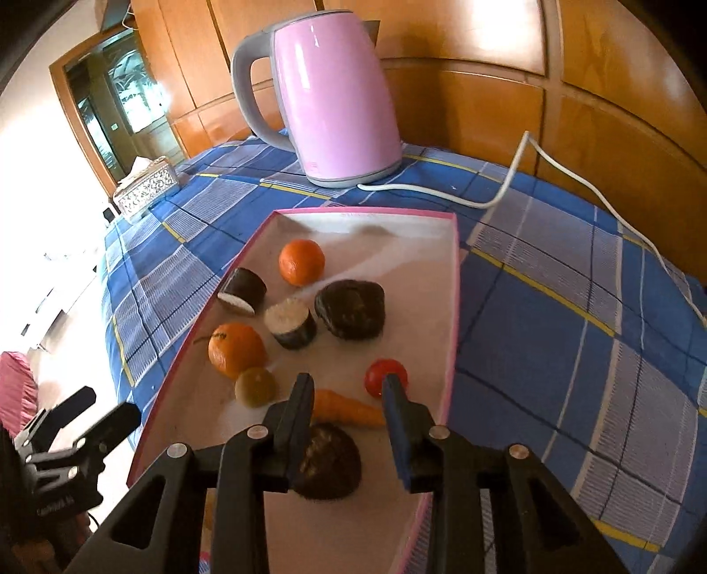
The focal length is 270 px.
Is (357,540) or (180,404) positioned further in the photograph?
(180,404)

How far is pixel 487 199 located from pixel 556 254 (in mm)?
104

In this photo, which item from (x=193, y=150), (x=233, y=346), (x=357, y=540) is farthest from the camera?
(x=193, y=150)

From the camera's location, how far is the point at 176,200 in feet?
1.589

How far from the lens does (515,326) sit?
0.176 meters

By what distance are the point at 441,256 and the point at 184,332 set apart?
0.805ft

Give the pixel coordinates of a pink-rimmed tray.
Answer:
(453, 282)

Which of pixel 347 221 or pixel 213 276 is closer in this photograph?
pixel 347 221

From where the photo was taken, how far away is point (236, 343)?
0.555ft

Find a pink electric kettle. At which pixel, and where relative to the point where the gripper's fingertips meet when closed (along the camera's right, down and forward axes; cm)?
(336, 97), offset (-1.4, -26.9, 10.4)

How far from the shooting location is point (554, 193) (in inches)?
10.02

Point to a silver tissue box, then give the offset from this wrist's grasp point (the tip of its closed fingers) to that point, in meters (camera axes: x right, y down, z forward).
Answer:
[146, 190], offset (-0.473, -0.315, 0.334)

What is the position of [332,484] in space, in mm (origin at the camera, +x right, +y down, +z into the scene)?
(-8, 88, 116)

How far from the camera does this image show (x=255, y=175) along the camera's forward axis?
424mm

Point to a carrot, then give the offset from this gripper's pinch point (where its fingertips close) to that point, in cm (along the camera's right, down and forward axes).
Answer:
[349,408], offset (0.0, 2.0, 1.7)

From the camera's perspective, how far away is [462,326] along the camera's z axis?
0.184 metres

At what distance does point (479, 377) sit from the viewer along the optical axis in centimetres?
16.0

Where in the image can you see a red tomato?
[380, 375]

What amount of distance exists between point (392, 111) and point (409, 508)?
384mm

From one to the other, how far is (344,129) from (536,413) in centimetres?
32.8

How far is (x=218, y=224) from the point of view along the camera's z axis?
347mm

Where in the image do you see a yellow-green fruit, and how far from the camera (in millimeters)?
(256, 386), 159 millimeters

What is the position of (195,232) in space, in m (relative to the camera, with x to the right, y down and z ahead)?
(-0.229, -0.114, 0.352)
